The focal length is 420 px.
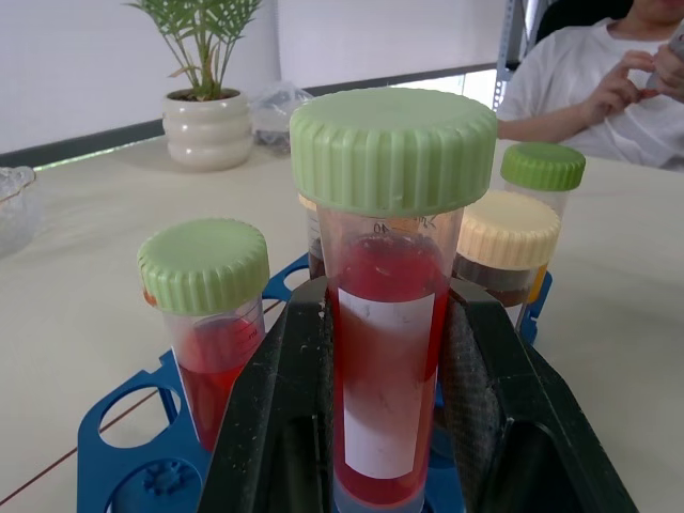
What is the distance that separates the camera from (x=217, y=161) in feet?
1.622

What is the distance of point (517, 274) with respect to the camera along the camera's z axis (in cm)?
12.1

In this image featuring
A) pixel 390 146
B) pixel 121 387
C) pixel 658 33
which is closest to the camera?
pixel 390 146

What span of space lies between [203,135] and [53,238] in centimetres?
19.2

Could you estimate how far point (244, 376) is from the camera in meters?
0.068

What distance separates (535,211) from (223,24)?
44.5 centimetres

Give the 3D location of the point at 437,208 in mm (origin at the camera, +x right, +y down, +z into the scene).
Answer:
(15, -8, 67)

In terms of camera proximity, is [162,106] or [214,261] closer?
[214,261]

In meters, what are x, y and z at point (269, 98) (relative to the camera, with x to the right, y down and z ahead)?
(-0.108, -0.237, 0.626)

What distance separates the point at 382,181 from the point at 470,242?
0.064m

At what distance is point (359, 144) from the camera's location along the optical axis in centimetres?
6.2

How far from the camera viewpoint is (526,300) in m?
0.133

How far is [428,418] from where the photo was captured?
9.8cm

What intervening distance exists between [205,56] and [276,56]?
52.4cm

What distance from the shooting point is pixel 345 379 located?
0.092 meters

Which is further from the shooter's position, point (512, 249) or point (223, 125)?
point (223, 125)

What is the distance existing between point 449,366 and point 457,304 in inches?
0.56

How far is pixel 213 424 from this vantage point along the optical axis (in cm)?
12.0

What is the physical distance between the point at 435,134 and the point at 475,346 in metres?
0.035

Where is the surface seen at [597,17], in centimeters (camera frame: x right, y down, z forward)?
(55.1, -52.0, 90.0)

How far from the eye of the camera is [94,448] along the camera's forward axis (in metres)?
0.129

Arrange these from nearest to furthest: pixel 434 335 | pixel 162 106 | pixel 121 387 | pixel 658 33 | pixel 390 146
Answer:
pixel 390 146
pixel 434 335
pixel 121 387
pixel 162 106
pixel 658 33
